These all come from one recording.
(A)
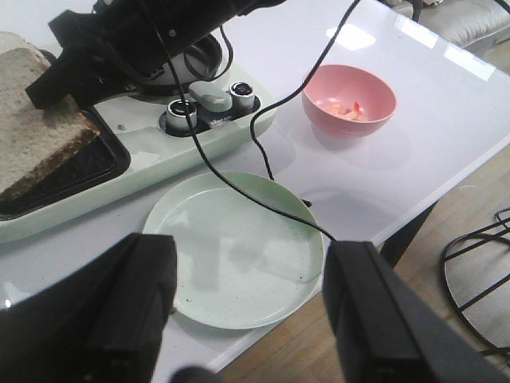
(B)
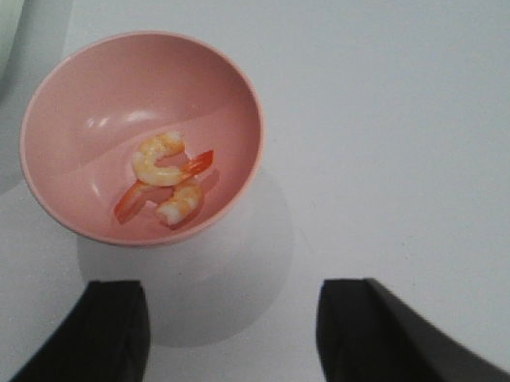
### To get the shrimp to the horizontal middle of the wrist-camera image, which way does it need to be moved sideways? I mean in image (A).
Left.

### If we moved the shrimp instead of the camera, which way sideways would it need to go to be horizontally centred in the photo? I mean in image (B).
Right.

